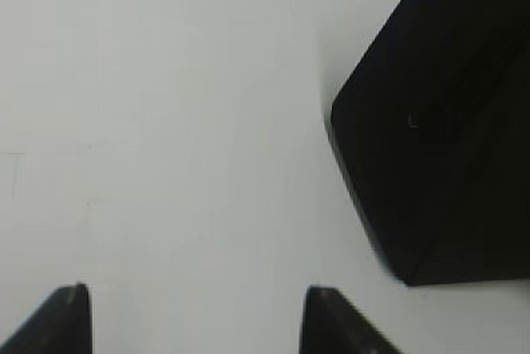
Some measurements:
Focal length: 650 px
Is the separation between the bag at <473, 113> and the tool tip below 0.2 metres?
Answer:
No.
